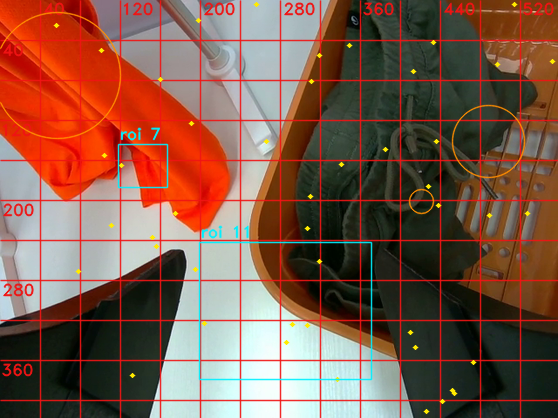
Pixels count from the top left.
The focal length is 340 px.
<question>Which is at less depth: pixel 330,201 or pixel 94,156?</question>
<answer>Between pixel 330,201 and pixel 94,156, the one closer to the camera is pixel 330,201.</answer>
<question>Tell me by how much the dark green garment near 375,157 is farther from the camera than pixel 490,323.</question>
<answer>Subtracting the depth of pixel 490,323 from that of the dark green garment near 375,157 gives 19.2 cm.</answer>
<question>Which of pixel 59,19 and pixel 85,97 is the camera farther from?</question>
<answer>Of pixel 59,19 and pixel 85,97, the one with the larger depth is pixel 85,97.</answer>
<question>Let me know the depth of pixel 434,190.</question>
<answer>Pixel 434,190 has a depth from the camera of 30.9 cm.</answer>
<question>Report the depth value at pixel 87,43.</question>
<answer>From the lens, pixel 87,43 is about 26.6 cm away.</answer>
